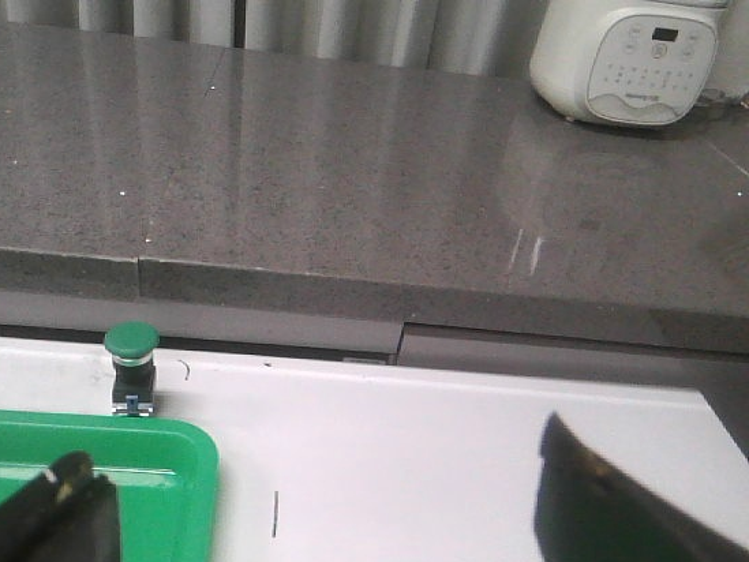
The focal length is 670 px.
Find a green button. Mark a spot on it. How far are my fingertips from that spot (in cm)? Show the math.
Where the fingertips would meet: pixel (325, 495), depth ~ 11.7 cm
Green button: pixel (131, 340), depth ~ 48.4 cm
Ahead = object depth - fingertip depth = 48.4 - 11.7 = 36.7 cm
Right of the fingertips ~ -13.0 cm
Down from the fingertips ~ -1.1 cm
Total distance = sqrt(ahead**2 + right**2 + down**2) = sqrt(36.7**2 + (-13.0)**2 + (-1.1)**2) = 38.9 cm
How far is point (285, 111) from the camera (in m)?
0.838
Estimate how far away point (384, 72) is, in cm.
100.9
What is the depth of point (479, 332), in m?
0.594
